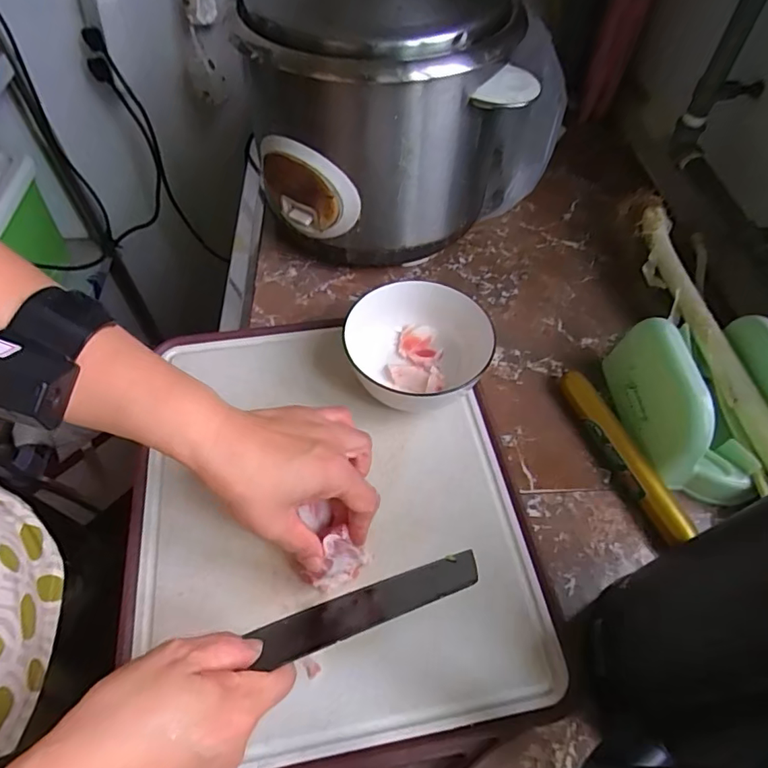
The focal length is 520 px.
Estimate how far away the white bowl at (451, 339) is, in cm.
46.7
